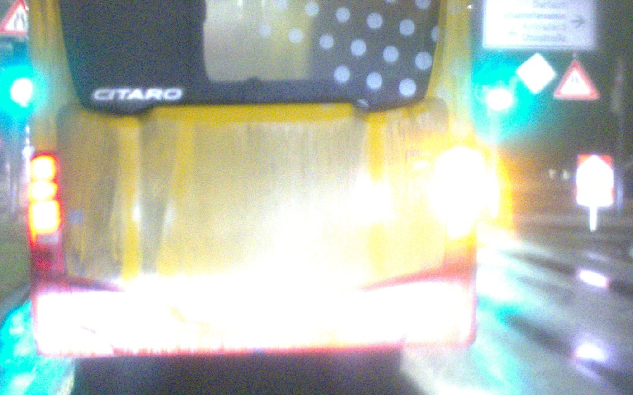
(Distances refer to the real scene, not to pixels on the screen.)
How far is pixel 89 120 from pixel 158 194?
0.52 metres

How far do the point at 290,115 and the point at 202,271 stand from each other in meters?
0.93

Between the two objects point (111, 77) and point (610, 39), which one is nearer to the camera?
point (111, 77)

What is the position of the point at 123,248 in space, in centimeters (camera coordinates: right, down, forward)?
(-101, 26, 807)

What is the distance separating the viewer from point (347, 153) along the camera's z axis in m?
8.11

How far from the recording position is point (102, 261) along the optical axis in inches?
318

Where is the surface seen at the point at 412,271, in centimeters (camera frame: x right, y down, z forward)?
(51, 39, 820)

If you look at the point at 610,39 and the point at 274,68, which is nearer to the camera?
the point at 274,68

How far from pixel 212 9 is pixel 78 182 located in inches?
44.9

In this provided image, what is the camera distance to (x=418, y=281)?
27.0 feet

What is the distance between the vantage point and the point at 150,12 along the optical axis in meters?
8.06

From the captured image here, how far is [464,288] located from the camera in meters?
8.24

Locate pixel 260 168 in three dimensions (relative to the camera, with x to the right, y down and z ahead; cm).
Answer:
(-29, -15, 809)

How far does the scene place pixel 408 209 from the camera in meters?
8.17

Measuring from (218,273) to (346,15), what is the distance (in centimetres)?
150

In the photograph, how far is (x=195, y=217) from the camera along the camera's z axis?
808 cm

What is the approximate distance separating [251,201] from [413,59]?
1.13 meters

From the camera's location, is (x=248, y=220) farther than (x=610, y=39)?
No

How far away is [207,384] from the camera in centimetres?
812

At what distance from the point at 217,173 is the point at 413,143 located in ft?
3.41

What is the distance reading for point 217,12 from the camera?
8.05 meters
